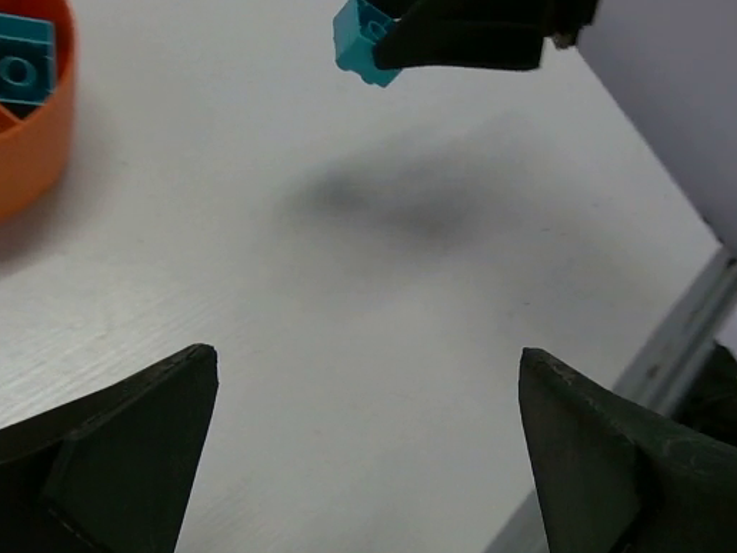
To come at the cyan brick near (x=14, y=55) from its side facing the gripper, should you approach it from its left or right, in the camera's view? right
If this photo were rotated 90 degrees clockwise, would the cyan brick near (x=14, y=55) end up nearer the bottom or top? top
